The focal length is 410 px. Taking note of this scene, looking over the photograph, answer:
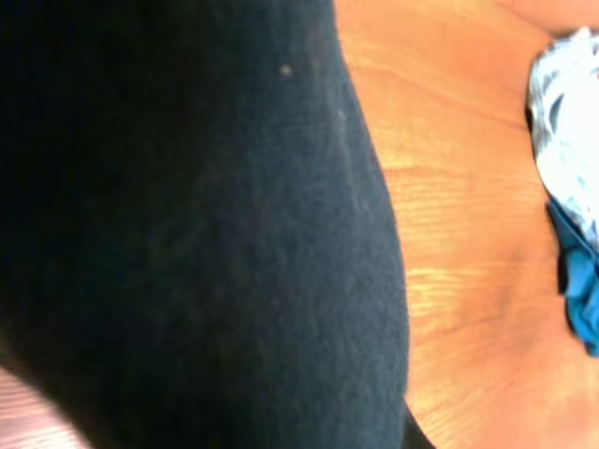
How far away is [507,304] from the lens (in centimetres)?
55.1

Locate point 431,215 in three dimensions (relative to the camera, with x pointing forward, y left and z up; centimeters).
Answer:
(46.9, -15.6, 1.1)

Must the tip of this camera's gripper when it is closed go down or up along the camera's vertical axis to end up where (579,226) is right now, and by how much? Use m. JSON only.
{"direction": "up", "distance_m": 0.031}

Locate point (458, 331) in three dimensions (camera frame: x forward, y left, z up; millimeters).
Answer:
(491, -199, -133)

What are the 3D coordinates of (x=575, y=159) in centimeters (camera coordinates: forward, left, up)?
(61.5, -44.6, 10.6)

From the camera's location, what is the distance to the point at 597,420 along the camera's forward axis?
70.7cm

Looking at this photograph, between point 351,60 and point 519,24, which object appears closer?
point 351,60

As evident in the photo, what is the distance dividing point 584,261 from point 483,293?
242 millimetres

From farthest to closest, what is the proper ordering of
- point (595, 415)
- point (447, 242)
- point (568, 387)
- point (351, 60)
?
point (595, 415) > point (568, 387) > point (447, 242) > point (351, 60)

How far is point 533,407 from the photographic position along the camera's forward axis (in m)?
0.584

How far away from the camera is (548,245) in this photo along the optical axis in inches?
24.44

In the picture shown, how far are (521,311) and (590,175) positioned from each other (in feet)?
0.856

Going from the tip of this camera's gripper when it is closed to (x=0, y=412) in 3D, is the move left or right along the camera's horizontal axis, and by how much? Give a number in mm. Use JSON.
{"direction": "left", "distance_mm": 185}

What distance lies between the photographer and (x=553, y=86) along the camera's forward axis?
1.927 ft

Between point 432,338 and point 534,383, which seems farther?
point 534,383

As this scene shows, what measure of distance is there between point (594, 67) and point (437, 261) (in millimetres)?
455

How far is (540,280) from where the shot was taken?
0.603m

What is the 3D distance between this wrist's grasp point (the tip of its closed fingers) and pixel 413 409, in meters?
0.409

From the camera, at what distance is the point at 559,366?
2.071 feet

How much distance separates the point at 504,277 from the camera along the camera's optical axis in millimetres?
549

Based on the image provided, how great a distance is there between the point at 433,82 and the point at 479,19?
0.490 ft

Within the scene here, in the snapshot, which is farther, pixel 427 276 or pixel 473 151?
pixel 473 151

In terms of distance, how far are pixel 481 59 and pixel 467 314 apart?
34.5cm

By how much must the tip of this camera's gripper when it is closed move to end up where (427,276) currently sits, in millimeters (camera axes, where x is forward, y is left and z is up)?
(367, -142, -26)

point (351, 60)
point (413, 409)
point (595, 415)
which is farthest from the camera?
point (595, 415)

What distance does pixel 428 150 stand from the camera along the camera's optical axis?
1.541 feet

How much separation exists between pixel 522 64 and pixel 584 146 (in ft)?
0.566
